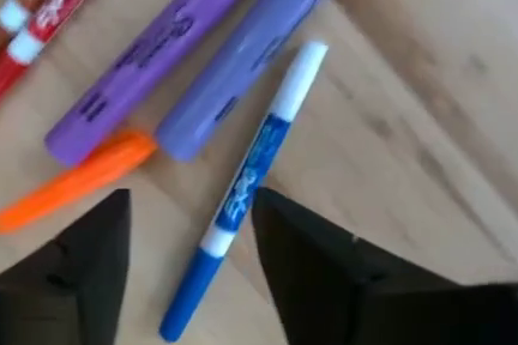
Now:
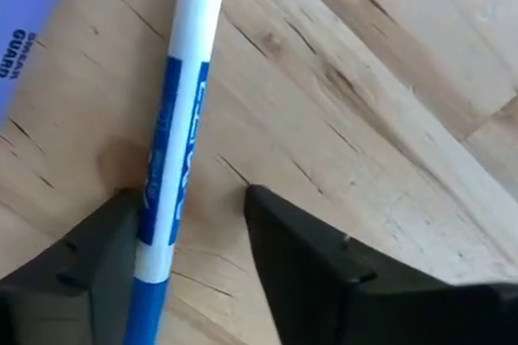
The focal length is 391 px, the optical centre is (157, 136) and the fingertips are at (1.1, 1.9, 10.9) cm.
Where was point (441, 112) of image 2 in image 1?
[513, 196]
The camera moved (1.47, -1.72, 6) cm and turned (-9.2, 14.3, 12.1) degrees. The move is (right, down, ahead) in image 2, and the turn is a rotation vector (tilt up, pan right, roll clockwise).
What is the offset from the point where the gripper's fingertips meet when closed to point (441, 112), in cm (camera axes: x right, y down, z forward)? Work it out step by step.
In image 1: (513, 196)
Lens distortion: small
Without the rotation = (513, 196) rotated by (9.2, -14.3, -12.1) degrees = (364, 74)
Disparity in x = 364 - 441 = -77 px
Pixels from centre = 364 - 157 = 207 px
Depth = (focal length * move right - pixels from centre * move ahead) / disparity = (391 * 1.47 - 207 * 6) / (-77) = (574.77 - 1242) / (-77) = -667.23 / (-77) = 8.7 cm
Right of the camera = (x - centre x) * depth / focal length = (441 - 157) * 8.7 / 391 = 6.3 cm
Down from the camera = (y - centre y) * depth / focal length = (112 - 136) * 8.7 / 391 = -0.5 cm
From the fingertips = (right, down, depth) - fingertips = (6.3, -0.5, 8.7) - (1.1, 1.9, 10.9) = (5.2, -2.4, -2.2) cm
Is that point where the fingertips would close? no
